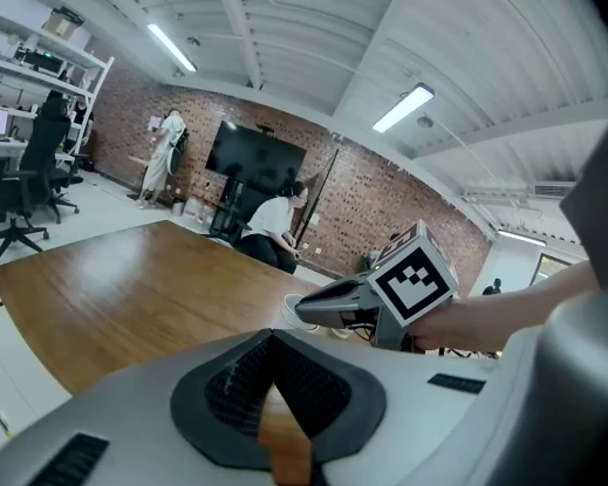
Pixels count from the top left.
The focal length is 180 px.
From the camera's viewpoint, the farther of the cup @ (x=289, y=313) and point (x=381, y=272) is the cup @ (x=289, y=313).
Ranking point (x=185, y=139) and point (x=381, y=184) by depth, the farther comes out as point (x=381, y=184).
From the lens, point (x=195, y=137) is about 2.54 meters away.
The estimated depth of point (x=130, y=114) from the camera is 2.10 meters.
